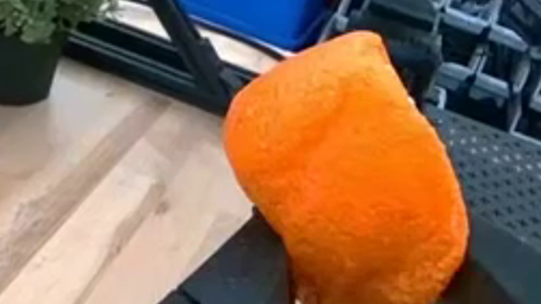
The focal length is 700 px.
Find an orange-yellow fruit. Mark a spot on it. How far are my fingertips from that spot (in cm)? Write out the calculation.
Where the fingertips would meet: at (358, 229), depth ≈ 10.9 cm
Orange-yellow fruit: at (333, 141), depth ≈ 8.7 cm
Ahead = object depth − fingertip depth = 8.7 − 10.9 = -2.2 cm
Right of the fingertips ≈ -0.5 cm
Down from the fingertips ≈ -1.5 cm
Total distance = √(ahead² + right² + down²) = √((-2.2)² + (-0.5)² + (-1.5)²) = 2.7 cm
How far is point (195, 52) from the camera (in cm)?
65.5
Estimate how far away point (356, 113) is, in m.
0.087
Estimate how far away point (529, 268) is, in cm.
8.0
